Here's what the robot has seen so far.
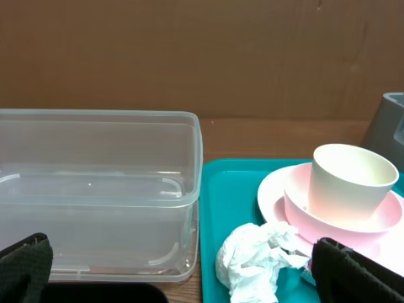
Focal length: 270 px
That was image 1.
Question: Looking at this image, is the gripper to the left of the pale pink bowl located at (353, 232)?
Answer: Yes.

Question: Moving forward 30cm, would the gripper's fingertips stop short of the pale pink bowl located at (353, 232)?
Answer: No.

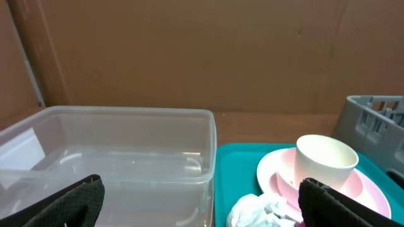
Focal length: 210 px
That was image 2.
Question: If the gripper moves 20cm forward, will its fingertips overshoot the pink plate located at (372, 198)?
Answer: Yes.

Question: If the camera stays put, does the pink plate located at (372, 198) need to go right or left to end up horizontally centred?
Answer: Left.

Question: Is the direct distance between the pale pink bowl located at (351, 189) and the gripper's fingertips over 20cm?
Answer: Yes.

